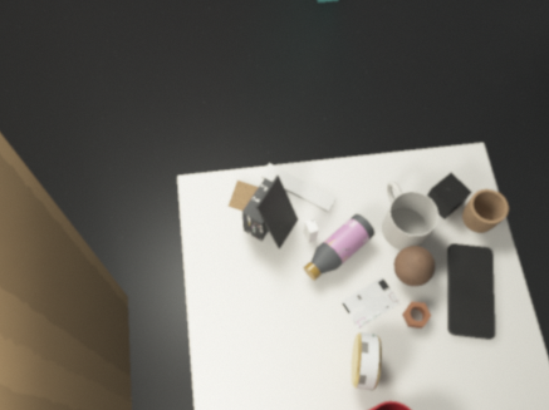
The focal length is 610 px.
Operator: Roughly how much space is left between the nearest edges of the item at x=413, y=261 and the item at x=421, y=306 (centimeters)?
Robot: 2.5
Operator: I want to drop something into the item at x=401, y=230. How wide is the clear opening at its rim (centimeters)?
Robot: 7.7
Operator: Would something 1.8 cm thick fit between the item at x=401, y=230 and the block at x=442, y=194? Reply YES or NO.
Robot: YES.
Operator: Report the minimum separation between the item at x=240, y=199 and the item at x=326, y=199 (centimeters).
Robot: 2.3
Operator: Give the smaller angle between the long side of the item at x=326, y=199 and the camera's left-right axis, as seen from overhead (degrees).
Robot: 30
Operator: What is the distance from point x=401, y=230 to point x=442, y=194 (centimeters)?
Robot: 9.2
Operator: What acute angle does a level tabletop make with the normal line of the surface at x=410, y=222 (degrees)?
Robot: 90
